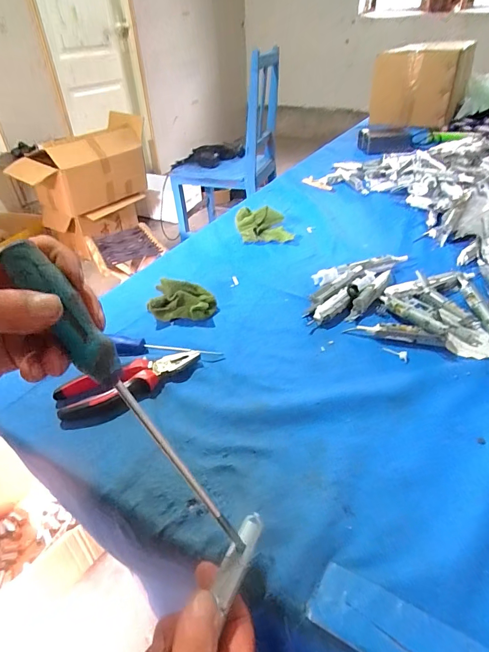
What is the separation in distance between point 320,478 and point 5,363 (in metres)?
0.267

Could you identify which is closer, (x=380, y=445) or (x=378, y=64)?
(x=380, y=445)

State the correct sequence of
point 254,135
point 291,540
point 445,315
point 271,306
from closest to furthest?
point 291,540
point 445,315
point 271,306
point 254,135

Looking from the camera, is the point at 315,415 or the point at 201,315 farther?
the point at 201,315

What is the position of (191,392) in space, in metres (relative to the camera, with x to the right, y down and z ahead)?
(-0.059, 0.074, 0.436)

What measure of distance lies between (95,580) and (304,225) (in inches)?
35.70

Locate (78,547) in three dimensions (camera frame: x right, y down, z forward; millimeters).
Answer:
(-342, 457, 798)

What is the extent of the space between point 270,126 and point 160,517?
1904mm

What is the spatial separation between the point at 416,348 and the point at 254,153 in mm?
1505

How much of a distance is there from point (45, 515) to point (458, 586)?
3.266 feet

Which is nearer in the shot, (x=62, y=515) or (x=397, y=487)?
(x=397, y=487)

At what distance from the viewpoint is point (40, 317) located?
23.1cm

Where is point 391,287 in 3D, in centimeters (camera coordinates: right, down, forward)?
(20.9, -5.4, 54.9)

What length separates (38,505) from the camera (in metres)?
0.984

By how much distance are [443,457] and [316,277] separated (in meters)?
0.317

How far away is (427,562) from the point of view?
28.7 centimetres

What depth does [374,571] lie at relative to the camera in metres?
0.285

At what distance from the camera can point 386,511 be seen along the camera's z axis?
32.0cm

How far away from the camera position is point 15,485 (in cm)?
95.2

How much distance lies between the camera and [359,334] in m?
0.494

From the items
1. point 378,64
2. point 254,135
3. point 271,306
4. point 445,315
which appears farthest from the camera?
point 254,135

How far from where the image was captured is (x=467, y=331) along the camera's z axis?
47.1cm

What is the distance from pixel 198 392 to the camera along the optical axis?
1.426 ft
